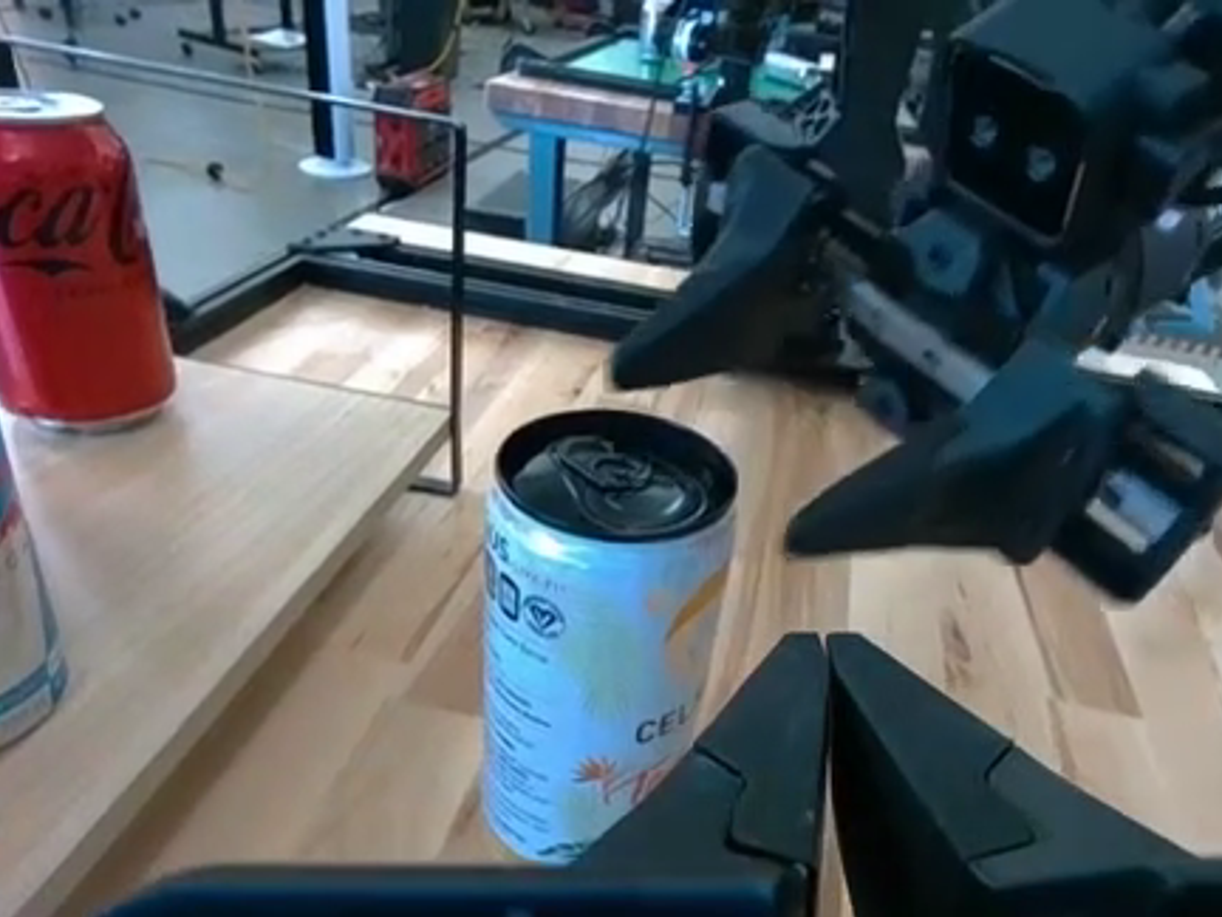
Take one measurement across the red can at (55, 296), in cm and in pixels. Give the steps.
Physical span ≈ 12.6 cm
Opposite edges: (10, 90), (85, 427)
Span in pixels = sqrt((85 - 10)^2 + (427 - 90)^2) = 345 px
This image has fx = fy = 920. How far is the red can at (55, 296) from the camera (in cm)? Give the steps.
Distance = focal length * physical span / span in pixels = 920 * 12.6 / 345 = 33.6 cm
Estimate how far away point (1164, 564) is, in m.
0.23
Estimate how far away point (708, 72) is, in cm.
164.9
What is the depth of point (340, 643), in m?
0.36
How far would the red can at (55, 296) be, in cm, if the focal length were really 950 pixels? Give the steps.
Distance = focal length * physical span / span in pixels = 950 * 12.6 / 345 = 34.7 cm
